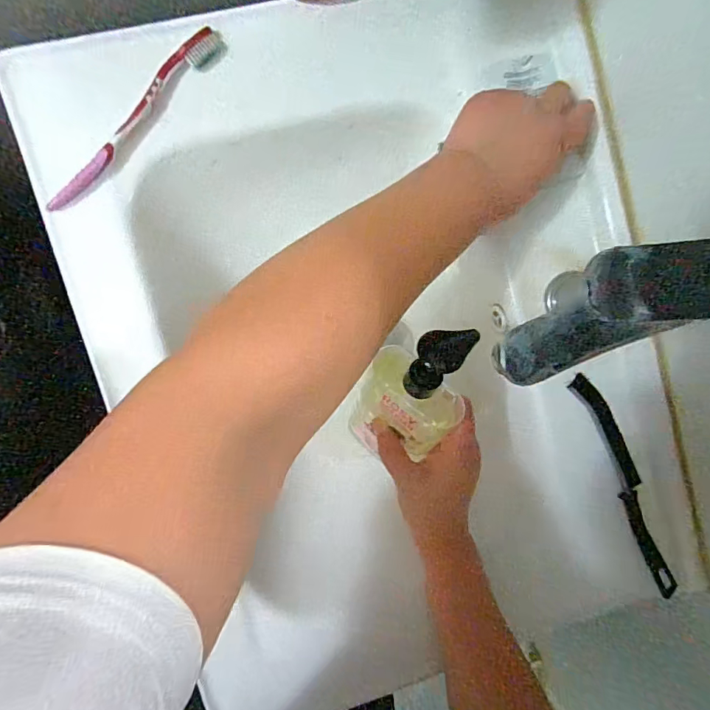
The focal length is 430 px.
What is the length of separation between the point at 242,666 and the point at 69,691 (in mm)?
321

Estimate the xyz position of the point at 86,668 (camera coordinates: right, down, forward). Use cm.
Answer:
(-7.0, 8.2, 11.4)

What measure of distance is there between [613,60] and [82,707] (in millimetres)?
501

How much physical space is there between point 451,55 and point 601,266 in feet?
0.895

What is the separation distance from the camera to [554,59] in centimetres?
37.0

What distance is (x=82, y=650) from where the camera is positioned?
11.5 centimetres

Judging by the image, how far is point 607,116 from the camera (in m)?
0.364

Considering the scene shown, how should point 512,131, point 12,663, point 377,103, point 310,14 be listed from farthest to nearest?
1. point 377,103
2. point 310,14
3. point 512,131
4. point 12,663

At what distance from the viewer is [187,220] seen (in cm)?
38.8

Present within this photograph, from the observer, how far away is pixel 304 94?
0.387m

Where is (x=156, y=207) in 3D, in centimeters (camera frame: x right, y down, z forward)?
(-16.6, -12.4, 37.4)

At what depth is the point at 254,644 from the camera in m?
0.378

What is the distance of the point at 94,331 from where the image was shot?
35.8 centimetres

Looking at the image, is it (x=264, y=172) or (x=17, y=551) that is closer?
(x=17, y=551)

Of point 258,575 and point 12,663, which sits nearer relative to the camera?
point 12,663

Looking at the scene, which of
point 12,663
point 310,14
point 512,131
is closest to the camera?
point 12,663

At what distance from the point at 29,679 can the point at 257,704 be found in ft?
1.096

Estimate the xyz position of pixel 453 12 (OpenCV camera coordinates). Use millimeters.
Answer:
(84, -291, 368)

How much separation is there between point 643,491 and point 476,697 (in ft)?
0.777

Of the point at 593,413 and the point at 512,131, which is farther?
the point at 593,413

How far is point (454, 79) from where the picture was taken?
15.24 inches

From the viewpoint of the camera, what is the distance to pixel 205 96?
365 mm

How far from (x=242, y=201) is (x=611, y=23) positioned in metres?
0.340
